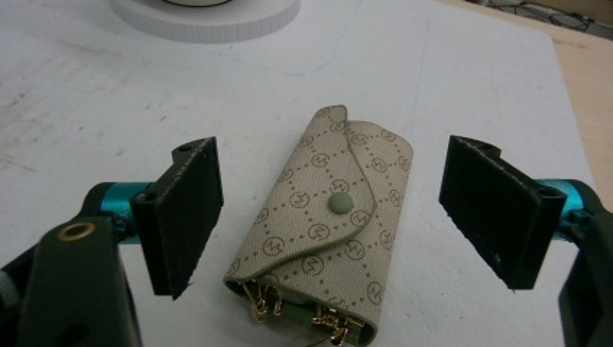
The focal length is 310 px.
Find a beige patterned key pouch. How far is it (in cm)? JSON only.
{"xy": [310, 268], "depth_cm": 12.0}
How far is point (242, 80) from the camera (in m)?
0.22
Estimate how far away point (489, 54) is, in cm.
28.8
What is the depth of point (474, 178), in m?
0.10
